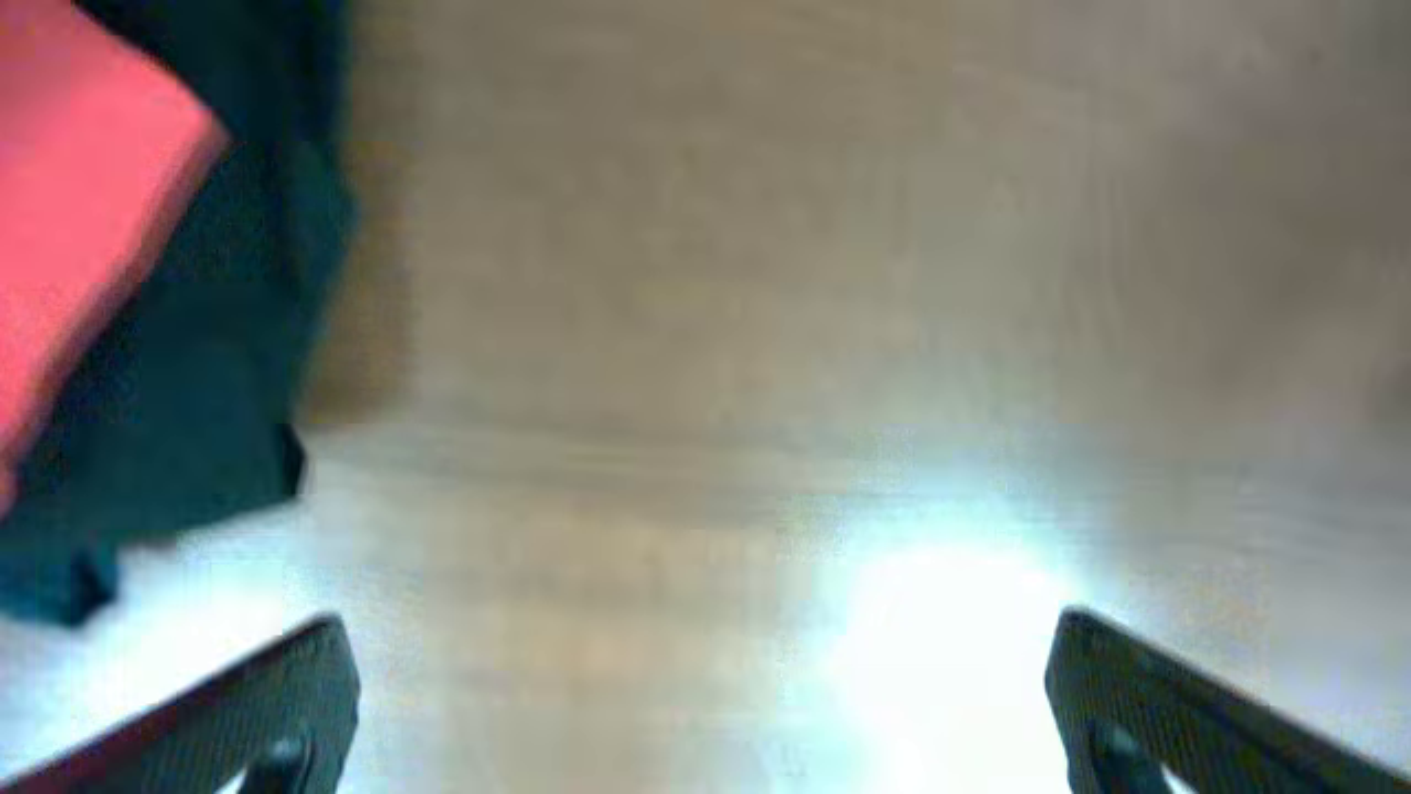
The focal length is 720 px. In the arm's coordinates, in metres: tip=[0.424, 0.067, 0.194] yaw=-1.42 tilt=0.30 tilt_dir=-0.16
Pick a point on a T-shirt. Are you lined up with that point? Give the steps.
T-shirt: at (91, 199)
Where the gripper would land: (661, 397)
Offset right in the picture: about -0.165 m
Offset up in the picture: about 0.069 m
Picture right, in the arm's axes = (cos(yaw), sin(yaw)) = (cos(-1.42), sin(-1.42)) = (0.150, -0.989)
Picture up, in the arm's axes = (-sin(yaw), cos(yaw)) = (0.989, 0.150)
Move = offset right * picture right + offset up * picture up = -0.165 * (0.150, -0.989) + 0.069 * (0.989, 0.150) = (0.043, 0.174) m
New position = tip + move = (0.424, 0.067) + (0.043, 0.174) = (0.467, 0.241) m
Length of the move = sqrt(0.043^2 + 0.174^2) = 0.179 m
Lined up (within 0.02 m)? 0.179 >= 0.02, so no
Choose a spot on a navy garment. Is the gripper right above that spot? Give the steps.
Navy garment: at (210, 398)
Where the gripper would land: (661, 397)
Offset right in the picture: about -0.150 m
Offset up in the picture: about 0.008 m
Picture right, in the arm's axes = (cos(yaw), sin(yaw)) = (cos(-1.42), sin(-1.42)) = (0.150, -0.989)
Picture up, in the arm's axes = (-sin(yaw), cos(yaw)) = (0.989, 0.150)
Move = offset right * picture right + offset up * picture up = -0.150 * (0.150, -0.989) + 0.008 * (0.989, 0.150) = (-0.015, 0.150) m
New position = tip + move = (0.424, 0.067) + (-0.015, 0.150) = (0.409, 0.217) m
Length of the move = sqrt((-0.015)^2 + 0.150^2) = 0.151 m
Lined up (within 0.02 m)? 0.151 >= 0.02, so no
